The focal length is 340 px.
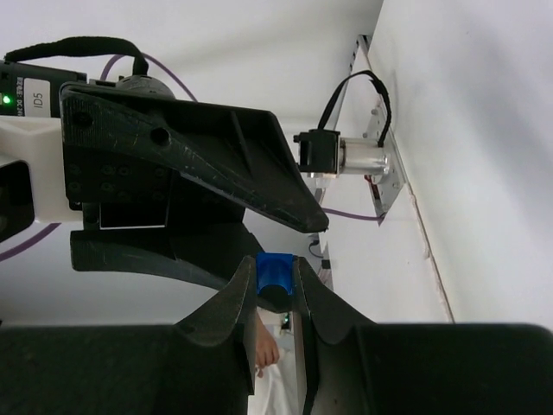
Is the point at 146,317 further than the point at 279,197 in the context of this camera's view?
Yes

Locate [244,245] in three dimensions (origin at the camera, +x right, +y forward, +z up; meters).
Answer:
(-0.023, 0.203, -0.020)

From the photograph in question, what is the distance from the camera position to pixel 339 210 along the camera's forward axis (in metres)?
0.918

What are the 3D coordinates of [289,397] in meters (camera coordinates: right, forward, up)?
(0.023, 1.080, -0.594)

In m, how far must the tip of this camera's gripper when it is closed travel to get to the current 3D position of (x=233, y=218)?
0.080

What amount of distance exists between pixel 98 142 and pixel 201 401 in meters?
0.137

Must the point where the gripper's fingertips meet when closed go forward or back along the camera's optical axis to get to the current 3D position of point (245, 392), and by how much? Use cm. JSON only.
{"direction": "back", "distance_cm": 8.0}

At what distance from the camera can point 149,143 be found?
0.149 metres

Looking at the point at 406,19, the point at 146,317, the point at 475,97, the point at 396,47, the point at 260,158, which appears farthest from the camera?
the point at 146,317

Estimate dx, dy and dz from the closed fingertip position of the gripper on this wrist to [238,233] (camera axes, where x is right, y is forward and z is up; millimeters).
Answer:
(-25, 65, 8)

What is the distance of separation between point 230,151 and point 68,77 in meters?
0.139

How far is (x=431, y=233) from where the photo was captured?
45.9cm

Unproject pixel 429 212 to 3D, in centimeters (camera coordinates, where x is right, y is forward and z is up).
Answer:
(20.2, 46.5, -0.1)

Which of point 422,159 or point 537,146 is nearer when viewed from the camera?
point 537,146

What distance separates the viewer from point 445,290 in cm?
42.4

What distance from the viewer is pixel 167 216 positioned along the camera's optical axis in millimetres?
203

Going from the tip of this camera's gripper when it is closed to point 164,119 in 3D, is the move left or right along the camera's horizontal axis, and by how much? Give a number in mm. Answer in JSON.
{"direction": "left", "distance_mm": 54}

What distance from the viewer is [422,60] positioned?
1.610 feet

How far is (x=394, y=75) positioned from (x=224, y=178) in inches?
21.13

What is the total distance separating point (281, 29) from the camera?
772mm

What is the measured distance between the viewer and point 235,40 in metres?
0.787

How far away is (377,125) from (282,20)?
344 mm

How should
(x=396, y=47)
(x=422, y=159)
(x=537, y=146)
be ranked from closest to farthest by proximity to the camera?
1. (x=537, y=146)
2. (x=422, y=159)
3. (x=396, y=47)

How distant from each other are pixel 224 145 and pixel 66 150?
0.074 meters

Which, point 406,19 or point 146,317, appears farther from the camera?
point 146,317

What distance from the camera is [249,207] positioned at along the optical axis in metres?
0.147

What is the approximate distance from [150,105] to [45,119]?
0.063 metres
